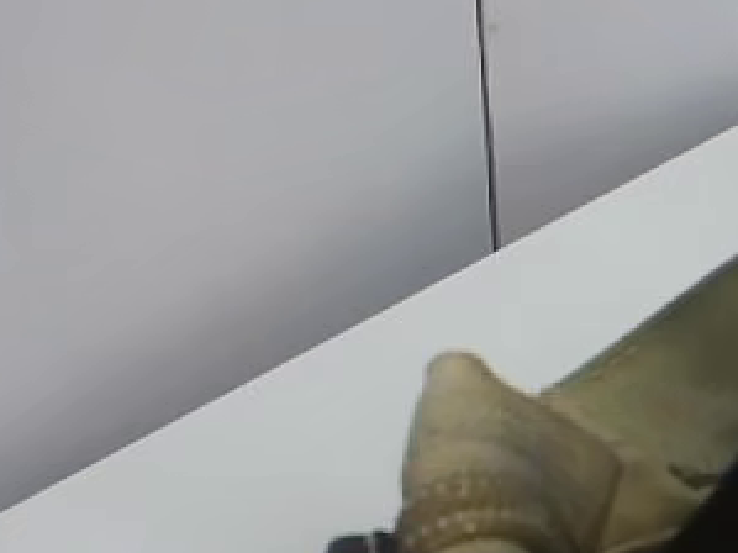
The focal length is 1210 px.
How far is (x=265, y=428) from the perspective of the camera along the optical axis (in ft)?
1.64

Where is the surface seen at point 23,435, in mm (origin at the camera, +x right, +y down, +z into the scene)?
(-146, 67, 515)

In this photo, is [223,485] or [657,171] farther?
[657,171]

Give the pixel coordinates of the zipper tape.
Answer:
(492, 472)

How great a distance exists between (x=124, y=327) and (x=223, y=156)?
8.6 centimetres

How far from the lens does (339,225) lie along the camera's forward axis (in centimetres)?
57.9

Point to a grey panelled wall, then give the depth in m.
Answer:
[87,124], 0.478 m

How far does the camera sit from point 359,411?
1.653ft

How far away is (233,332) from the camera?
566 mm

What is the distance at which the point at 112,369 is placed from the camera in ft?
1.75

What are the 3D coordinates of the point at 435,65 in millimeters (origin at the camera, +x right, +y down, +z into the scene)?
(32, -100, 575)

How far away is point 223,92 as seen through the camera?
0.51 m

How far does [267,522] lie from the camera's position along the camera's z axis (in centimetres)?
45.2

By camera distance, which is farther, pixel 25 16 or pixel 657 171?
pixel 657 171

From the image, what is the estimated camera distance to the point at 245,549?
1.449 feet

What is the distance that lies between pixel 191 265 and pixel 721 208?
27.3 centimetres

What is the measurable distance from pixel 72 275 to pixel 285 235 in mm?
104

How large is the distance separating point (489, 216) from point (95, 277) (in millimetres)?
224
